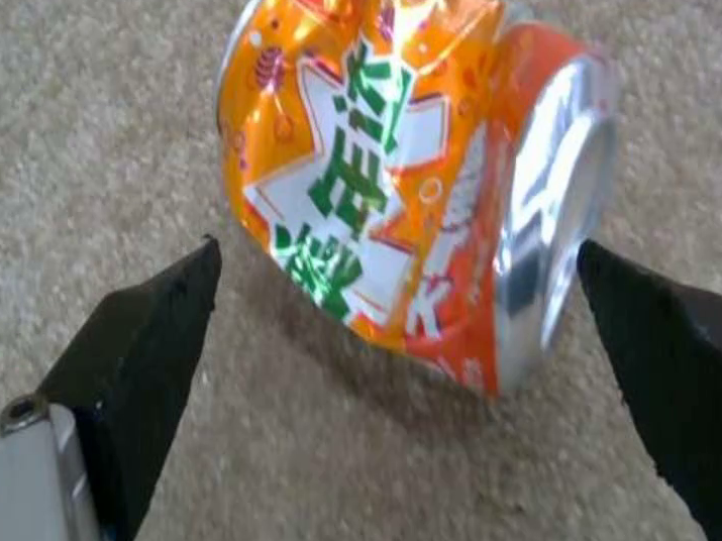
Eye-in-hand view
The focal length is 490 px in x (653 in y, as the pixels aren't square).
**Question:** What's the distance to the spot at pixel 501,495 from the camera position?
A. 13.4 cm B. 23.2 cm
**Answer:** A

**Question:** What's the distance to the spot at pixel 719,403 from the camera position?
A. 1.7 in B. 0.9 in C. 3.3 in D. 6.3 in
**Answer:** C

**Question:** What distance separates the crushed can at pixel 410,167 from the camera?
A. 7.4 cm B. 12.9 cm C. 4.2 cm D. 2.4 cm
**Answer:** B

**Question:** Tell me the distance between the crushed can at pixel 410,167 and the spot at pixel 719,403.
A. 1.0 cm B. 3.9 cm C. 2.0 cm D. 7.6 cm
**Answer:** D

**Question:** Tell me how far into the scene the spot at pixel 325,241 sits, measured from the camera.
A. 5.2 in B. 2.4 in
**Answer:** A

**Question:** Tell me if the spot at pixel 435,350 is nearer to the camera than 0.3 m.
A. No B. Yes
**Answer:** B

